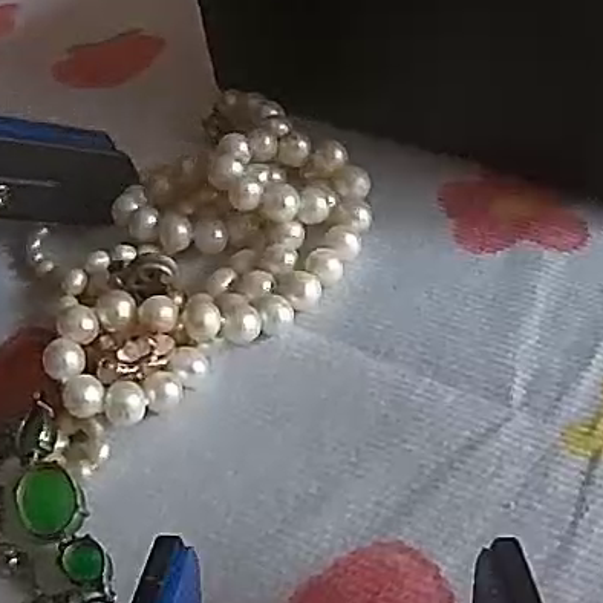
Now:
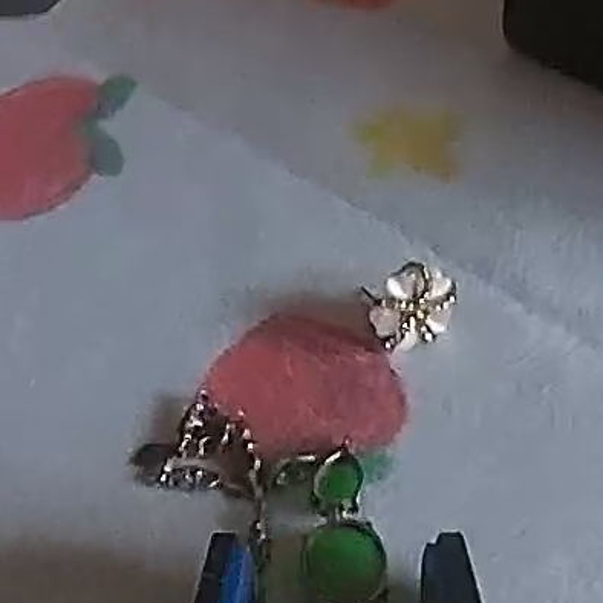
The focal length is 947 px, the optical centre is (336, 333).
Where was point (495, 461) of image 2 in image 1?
[181, 410]
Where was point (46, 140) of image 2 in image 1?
out of view
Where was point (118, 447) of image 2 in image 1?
out of view
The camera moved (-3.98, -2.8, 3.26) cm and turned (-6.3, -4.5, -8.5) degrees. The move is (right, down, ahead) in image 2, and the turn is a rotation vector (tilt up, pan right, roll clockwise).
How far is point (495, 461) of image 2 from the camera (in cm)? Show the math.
In image 1: (181, 410)
Lens distortion: small
Without the rotation = (181, 410) rotated by (6.3, 4.5, 8.5) degrees = (255, 288)
Shift in x = 255 − 495 = -240 px
Pixels from centre = 255 − 336 = -81 px
Depth = (focal length × move right − pixels from centre × move ahead) ÷ shift = (947 × (-3.98) − (-81) × 3.26) ÷ (-240) = (-3769.06 − (-264.06)) ÷ (-240) = -3505 ÷ (-240) = 14.6 cm
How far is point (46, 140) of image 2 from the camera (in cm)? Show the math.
In image 1: out of view, so can't triangulate
Depth ≈ 20.3 cm
